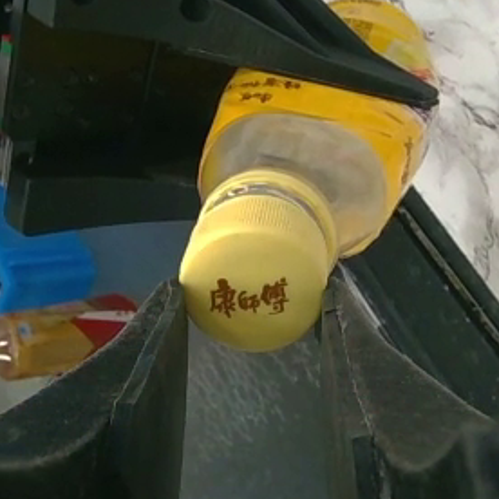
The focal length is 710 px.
- In image coordinates, must the yellow cap at (259, 259) move up or down to reach the bottle at (308, 161)?
= up
- Is the 2 in finger gap wide enough to fit the yellow cap at (259, 259)?
= yep
